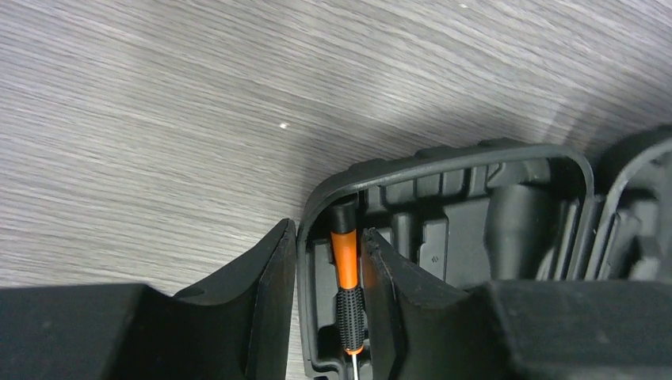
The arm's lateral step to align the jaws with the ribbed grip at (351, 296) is 0.010 m right.
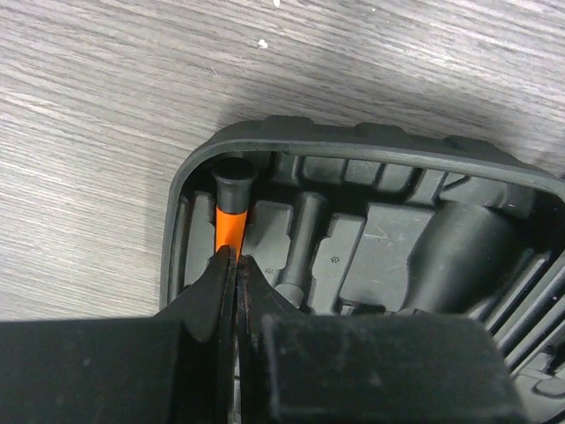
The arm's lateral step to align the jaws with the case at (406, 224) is 0.064 m right.
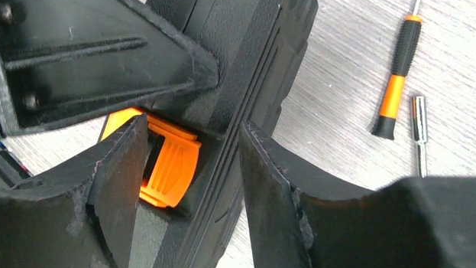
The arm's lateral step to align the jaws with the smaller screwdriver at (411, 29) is 0.161 m right.
